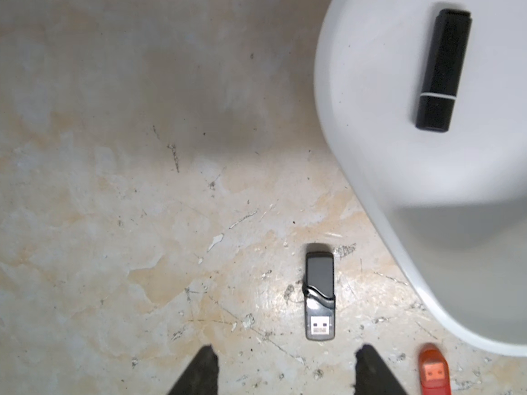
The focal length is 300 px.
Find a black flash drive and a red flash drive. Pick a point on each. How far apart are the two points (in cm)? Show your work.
Black flash drive: pixel (318, 285), depth: about 18.7 cm
Red flash drive: pixel (433, 364), depth: about 19.2 cm
Offset in the image plane: about 8.8 cm
Depth offset = 19.2 - 18.7 = 0.5 cm
Distance = sqrt(offset in the image plane^2 + depth offset^2) = sqrt(8.8^2 + 0.5^2) = 8.8 cm
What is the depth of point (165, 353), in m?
0.208
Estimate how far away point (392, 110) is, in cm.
17.2
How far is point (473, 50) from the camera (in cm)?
16.3
